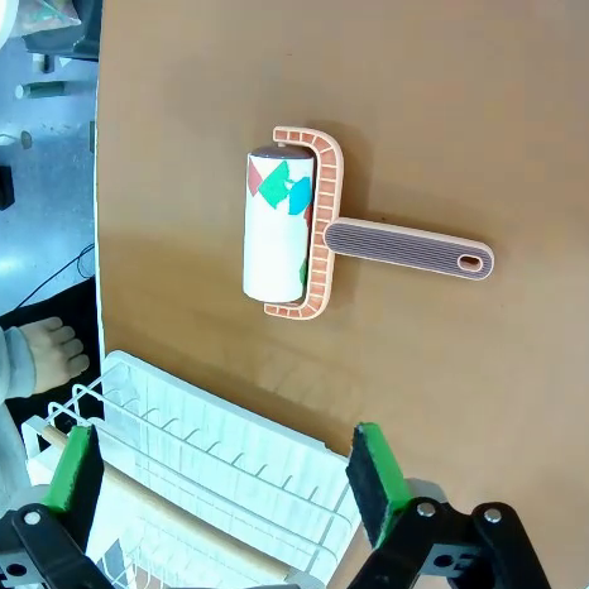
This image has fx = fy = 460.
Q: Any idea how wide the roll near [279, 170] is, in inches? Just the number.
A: 1.7
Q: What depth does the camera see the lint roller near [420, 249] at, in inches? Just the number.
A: 11.1
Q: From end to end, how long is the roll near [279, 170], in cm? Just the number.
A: 10.9
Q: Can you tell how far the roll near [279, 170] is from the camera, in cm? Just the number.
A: 28.3
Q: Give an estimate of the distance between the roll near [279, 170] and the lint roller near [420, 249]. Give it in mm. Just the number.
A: 105
